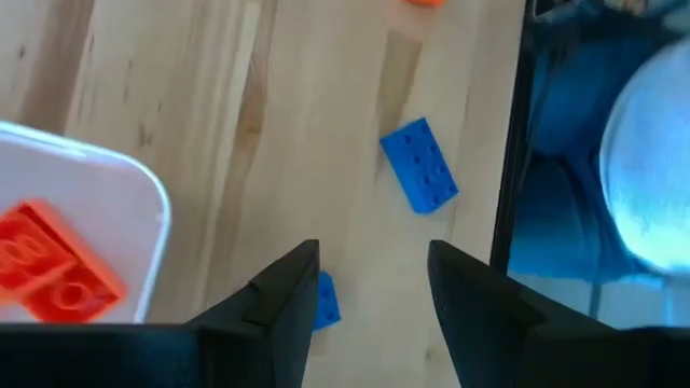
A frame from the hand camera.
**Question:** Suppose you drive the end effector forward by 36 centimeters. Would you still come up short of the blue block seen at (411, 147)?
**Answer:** no

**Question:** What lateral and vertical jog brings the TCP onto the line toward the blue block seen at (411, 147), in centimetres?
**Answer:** Needs 3.4 centimeters to the right and 0.5 centimeters up to point at the blue block seen at (411, 147).

